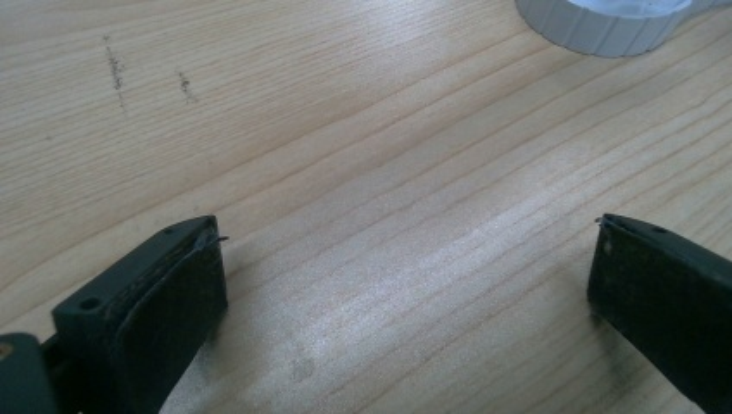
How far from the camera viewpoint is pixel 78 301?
0.053 meters

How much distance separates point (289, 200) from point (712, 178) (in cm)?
12.5

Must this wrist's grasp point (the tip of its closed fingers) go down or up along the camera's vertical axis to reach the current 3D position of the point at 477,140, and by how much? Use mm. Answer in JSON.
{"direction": "up", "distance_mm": 28}

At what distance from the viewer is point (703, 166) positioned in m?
0.112

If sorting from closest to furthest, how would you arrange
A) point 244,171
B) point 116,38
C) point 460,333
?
point 460,333
point 244,171
point 116,38

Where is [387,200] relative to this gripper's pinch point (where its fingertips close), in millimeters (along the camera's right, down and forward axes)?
(-3, -9, -5)

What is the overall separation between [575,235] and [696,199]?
0.039 metres

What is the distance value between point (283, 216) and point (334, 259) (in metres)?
0.020

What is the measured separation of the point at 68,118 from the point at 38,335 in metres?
0.071

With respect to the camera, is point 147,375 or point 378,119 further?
point 378,119

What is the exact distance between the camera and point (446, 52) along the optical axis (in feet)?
0.442

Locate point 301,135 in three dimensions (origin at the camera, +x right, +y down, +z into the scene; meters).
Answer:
(-0.021, -0.023, 0.119)

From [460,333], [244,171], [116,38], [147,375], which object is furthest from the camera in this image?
[116,38]

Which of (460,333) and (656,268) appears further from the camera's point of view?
(460,333)

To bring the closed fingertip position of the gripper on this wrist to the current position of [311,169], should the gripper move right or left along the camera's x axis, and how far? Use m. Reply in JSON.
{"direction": "left", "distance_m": 0.026}

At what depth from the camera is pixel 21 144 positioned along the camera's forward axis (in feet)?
0.386

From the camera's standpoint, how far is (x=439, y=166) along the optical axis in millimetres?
113

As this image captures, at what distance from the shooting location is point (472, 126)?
0.393 ft

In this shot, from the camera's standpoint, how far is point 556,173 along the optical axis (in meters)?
0.112

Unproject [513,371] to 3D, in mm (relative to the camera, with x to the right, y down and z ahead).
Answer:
(35, 39, 88)

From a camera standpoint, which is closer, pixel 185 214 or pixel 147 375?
pixel 147 375

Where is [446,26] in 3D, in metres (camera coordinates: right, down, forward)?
(0.030, -0.068, 0.141)

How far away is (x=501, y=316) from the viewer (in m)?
0.094

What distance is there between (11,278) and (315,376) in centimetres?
8.5

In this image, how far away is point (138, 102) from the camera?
0.125 meters

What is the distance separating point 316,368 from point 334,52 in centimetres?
10.5

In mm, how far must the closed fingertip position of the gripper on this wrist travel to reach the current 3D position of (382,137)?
30
